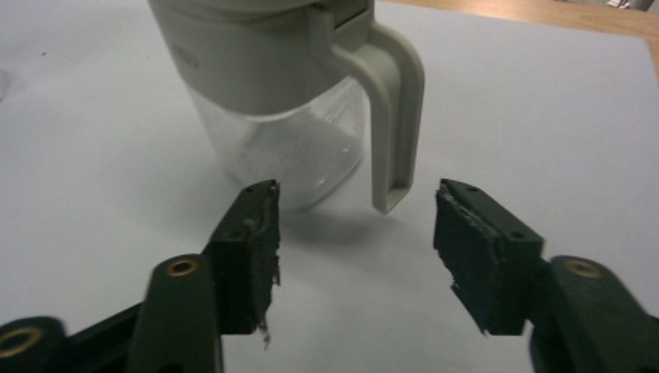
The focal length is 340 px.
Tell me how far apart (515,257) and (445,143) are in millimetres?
145

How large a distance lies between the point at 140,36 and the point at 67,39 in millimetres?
65

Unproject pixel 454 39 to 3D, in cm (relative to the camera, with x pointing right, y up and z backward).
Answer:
(10.2, 11.9, -27.3)

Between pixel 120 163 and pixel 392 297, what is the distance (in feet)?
0.582

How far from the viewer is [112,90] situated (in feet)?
0.823

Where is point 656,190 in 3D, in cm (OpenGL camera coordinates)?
(17.4, -0.2, -17.9)

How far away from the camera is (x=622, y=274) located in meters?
0.151

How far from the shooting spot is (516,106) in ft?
0.727

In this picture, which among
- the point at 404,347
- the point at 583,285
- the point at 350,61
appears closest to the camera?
the point at 583,285

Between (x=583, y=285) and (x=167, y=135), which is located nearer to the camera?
(x=583, y=285)

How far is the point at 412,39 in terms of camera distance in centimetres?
27.6

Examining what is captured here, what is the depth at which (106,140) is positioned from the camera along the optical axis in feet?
0.718

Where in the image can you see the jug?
[288, 100]

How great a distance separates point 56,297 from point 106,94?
0.156 m

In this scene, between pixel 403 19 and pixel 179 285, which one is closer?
pixel 179 285

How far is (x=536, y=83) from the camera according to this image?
0.773 feet

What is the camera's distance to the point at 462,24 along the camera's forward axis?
11.32 inches

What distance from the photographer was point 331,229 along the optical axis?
0.565 feet
